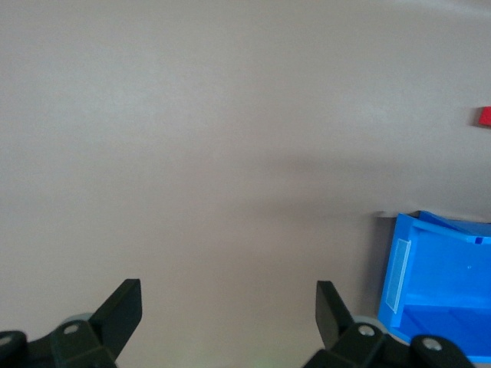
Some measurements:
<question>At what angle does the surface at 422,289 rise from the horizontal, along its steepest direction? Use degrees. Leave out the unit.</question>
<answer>0</answer>
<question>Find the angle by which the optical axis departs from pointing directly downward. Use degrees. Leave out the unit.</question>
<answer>11</answer>
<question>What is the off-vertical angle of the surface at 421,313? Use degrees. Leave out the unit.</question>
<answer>5</answer>
